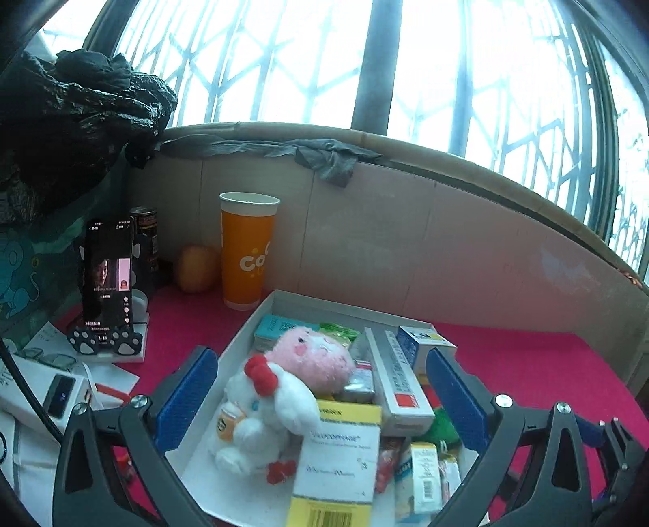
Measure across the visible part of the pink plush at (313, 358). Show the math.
True span: about 6.9 cm
Endpoints: (280, 335), (347, 382)
Span in pixels = sqrt((347 - 280)^2 + (382 - 335)^2) = 82 px
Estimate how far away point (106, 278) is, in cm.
21.6
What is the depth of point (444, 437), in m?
0.17
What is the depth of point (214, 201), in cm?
38.7
